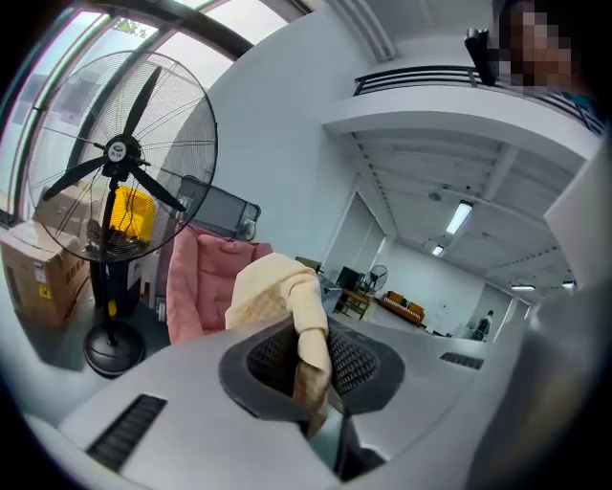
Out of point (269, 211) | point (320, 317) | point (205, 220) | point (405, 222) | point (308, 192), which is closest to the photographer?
point (320, 317)

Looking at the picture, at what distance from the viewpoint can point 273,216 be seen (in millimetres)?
1596

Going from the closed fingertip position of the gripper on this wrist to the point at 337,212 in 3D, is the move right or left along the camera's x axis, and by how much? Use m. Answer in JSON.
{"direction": "right", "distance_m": 0.528}

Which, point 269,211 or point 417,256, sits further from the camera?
point 417,256

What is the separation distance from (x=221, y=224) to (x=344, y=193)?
2.039m

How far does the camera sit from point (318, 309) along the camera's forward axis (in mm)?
96

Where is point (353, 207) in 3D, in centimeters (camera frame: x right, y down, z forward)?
(100.3, -78.6, 293.0)

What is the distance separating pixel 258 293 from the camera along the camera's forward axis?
11.1 centimetres

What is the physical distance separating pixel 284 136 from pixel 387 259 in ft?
18.749

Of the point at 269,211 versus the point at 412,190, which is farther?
the point at 412,190

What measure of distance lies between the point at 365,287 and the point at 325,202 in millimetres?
3023

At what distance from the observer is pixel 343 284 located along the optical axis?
3.072 m

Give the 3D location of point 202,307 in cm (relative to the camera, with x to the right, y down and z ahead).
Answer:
(-53.2, 32.6, 61.8)

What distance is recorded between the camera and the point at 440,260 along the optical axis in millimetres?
4160

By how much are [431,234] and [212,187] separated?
5.416 meters

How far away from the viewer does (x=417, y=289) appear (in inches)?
179.01

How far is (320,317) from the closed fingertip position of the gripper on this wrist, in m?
0.019

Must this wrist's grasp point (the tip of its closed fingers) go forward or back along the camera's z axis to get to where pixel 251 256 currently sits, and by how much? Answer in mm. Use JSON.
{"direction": "forward", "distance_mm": 841}

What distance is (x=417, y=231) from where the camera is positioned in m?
4.082

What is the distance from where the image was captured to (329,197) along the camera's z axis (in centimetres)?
214.7

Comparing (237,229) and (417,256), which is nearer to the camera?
(237,229)

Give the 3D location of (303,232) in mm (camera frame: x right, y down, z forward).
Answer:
(-31, -172, 2015)

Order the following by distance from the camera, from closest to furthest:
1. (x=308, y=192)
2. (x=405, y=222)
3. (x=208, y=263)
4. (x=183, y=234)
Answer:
(x=183, y=234), (x=208, y=263), (x=308, y=192), (x=405, y=222)

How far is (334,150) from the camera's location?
6.071 ft

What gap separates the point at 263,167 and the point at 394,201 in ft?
10.698

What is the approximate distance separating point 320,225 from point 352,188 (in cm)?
100.7

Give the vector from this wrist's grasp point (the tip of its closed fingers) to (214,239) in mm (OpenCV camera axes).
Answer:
(-522, -79, 630)
